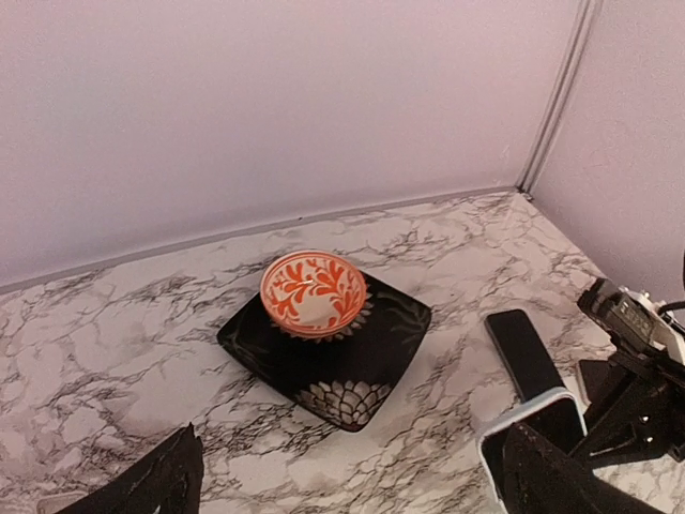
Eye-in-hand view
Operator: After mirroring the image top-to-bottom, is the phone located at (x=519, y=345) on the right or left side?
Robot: right
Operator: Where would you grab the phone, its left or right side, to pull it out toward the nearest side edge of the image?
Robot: right
